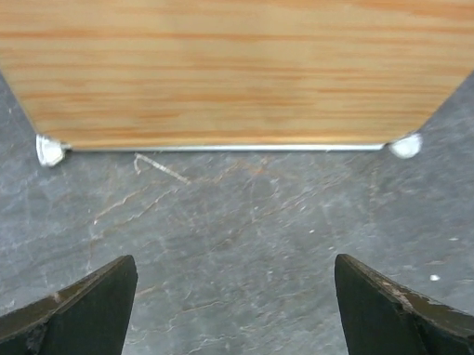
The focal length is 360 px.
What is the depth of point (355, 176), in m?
0.415
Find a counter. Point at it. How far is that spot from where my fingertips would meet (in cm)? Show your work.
Where the fingertips would meet: pixel (233, 263), depth ≈ 14.9 cm
Counter: pixel (233, 69), depth ≈ 29.9 cm
Forward = object depth - fingertip depth = 29.9 - 14.9 = 15.0 cm
Right of the fingertips ≈ -0.2 cm
Down from the fingertips ≈ -14.1 cm
Total distance = √(forward² + right² + down²) = √(15.0² + (-0.2)² + (-14.1)²) = 20.6 cm
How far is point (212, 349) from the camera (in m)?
0.324
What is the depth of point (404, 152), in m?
0.431
